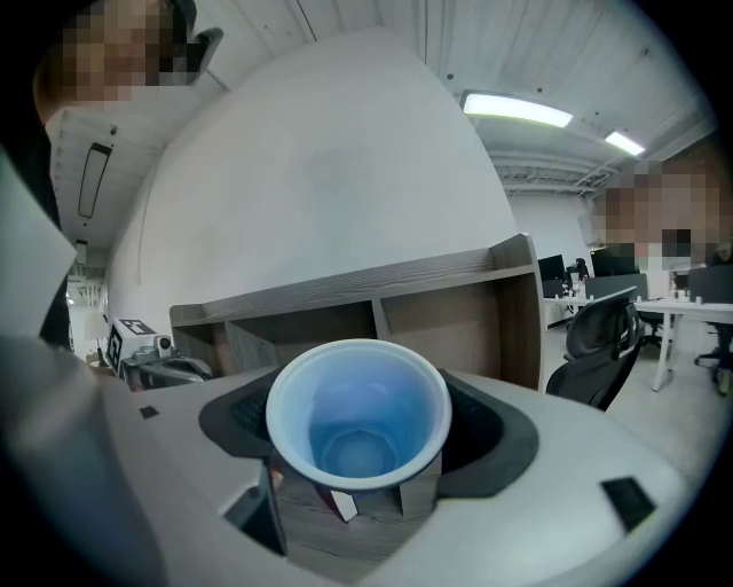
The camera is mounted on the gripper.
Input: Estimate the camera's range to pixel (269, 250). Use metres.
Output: 0.429
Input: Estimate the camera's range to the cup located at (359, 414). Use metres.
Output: 0.100
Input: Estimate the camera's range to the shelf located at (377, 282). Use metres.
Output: 0.364
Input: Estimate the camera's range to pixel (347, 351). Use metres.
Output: 0.088
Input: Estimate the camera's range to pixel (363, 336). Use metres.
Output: 0.384
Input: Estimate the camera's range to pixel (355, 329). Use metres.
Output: 0.387
